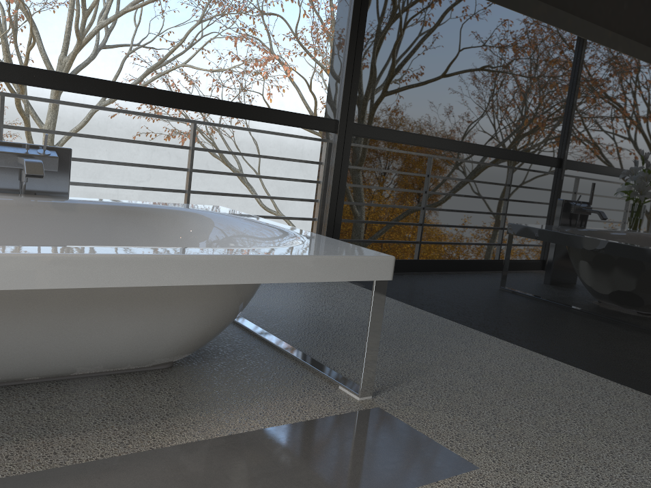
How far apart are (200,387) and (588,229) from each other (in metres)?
1.84

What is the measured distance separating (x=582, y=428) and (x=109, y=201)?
2.09 m

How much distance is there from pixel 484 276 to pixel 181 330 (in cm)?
181

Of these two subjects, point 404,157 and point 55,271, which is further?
point 404,157

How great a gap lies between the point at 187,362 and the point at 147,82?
47.9ft

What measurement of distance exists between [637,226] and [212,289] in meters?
1.81

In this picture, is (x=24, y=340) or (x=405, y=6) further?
(x=405, y=6)

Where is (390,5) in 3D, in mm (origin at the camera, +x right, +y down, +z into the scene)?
(413, -1515, 3827)

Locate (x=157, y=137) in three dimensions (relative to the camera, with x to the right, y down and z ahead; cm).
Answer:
(-140, -89, 503)

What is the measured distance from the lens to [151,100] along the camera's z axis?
338cm

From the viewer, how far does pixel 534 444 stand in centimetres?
190

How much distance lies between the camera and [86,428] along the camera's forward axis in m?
1.64

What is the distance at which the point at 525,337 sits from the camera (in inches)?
118

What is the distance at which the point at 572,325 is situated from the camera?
2.79 m

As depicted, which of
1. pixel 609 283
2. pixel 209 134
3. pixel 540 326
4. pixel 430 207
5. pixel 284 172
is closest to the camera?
pixel 609 283

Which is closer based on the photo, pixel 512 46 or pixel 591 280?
pixel 591 280

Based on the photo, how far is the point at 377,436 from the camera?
1.82 metres

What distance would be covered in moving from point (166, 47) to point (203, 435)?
13.8 ft

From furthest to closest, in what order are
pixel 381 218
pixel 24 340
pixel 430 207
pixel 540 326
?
1. pixel 381 218
2. pixel 430 207
3. pixel 540 326
4. pixel 24 340

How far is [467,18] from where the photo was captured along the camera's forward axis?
332 cm

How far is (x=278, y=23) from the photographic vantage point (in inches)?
227

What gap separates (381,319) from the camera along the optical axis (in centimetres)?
207

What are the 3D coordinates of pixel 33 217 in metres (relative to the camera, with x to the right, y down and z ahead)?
(-1.17, -0.11, 2.41)
